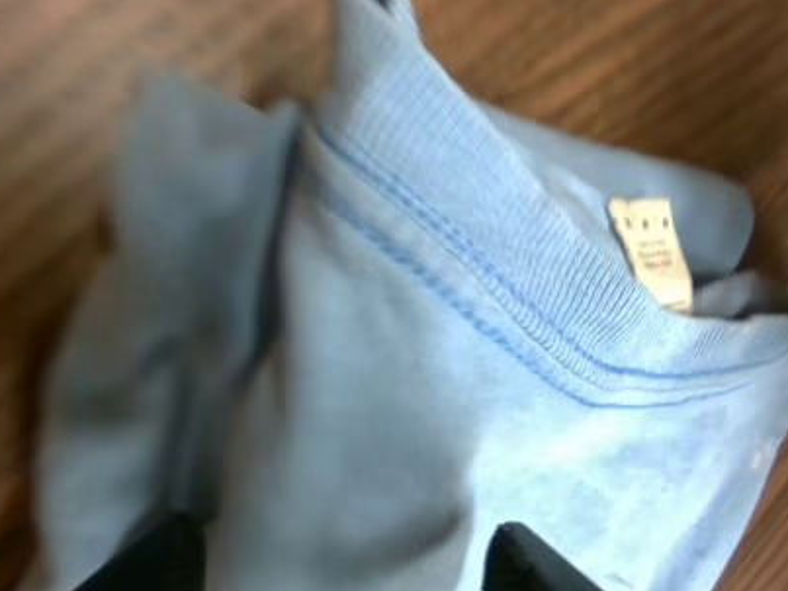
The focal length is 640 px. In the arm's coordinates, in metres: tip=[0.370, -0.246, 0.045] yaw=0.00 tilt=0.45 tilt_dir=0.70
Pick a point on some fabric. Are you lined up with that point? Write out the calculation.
Fabric: pixel (376, 368)
Spot straight below the gripper: (267, 436)
Error right in the picture ≈ 0.024 m
Error up in the picture ≈ 0.014 m
Picture right, in the arm's axes = (cos(yaw), sin(yaw)) = (cos(0.00), sin(0.00)) = (1.000, 0.000)
Picture up, in the arm's axes = (-sin(yaw), cos(yaw)) = (0.000, 1.000)
Move = error right * picture right + error up * picture up = 0.024 * (1.000, 0.000) + 0.014 * (0.000, 1.000) = (0.024, 0.014) m
Goal = tip + move = (0.370, -0.246) + (0.024, 0.014) = (0.394, -0.232) m
Length of the move = sqrt(0.024^2 + 0.014^2) = 0.028 m
Lined up (within 0.02 m)? 0.028 >= 0.02, so no
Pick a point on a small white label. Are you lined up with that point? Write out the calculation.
Small white label: pixel (642, 214)
Spot straight below the gripper: (267, 436)
Error right in the picture ≈ 0.100 m
Error up in the picture ≈ 0.049 m
Picture right, in the arm's axes = (cos(yaw), sin(yaw)) = (cos(0.00), sin(0.00)) = (1.000, 0.000)
Picture up, in the arm's axes = (-sin(yaw), cos(yaw)) = (0.000, 1.000)
Move = error right * picture right + error up * picture up = 0.100 * (1.000, 0.000) + 0.049 * (0.000, 1.000) = (0.100, 0.049) m
Goal = tip + move = (0.370, -0.246) + (0.100, 0.049) = (0.470, -0.197) m
Length of the move = sqrt(0.100^2 + 0.049^2) = 0.111 m
Lined up (within 0.02 m)? 0.111 >= 0.02, so no
